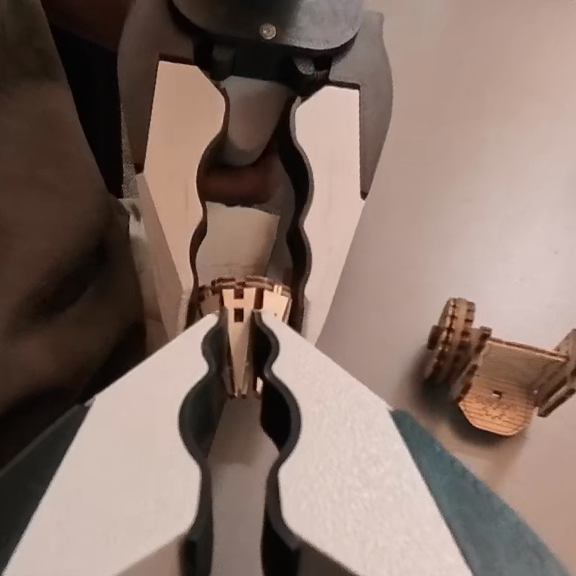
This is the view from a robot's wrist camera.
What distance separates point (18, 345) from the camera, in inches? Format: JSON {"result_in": 8.0}
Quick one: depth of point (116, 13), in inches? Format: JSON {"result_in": 12.0}
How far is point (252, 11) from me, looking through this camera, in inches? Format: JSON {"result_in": 7.3}
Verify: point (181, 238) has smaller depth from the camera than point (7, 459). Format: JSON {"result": true}
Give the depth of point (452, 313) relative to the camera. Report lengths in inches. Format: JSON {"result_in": 7.4}
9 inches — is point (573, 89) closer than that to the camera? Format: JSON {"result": false}
